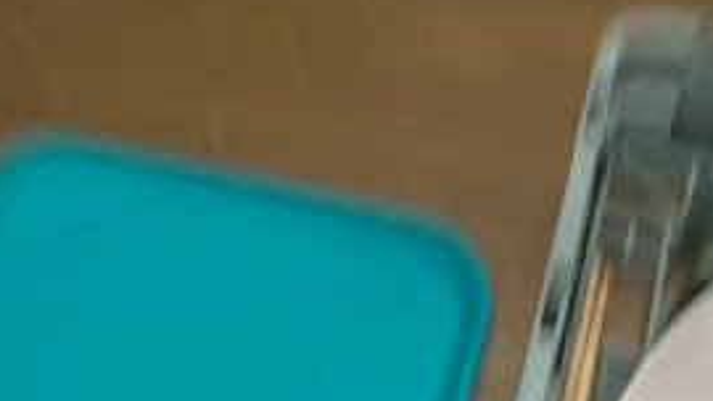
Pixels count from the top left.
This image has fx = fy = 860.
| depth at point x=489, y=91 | 50.6 cm |
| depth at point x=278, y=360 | 42.6 cm |
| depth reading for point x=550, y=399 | 31.1 cm |
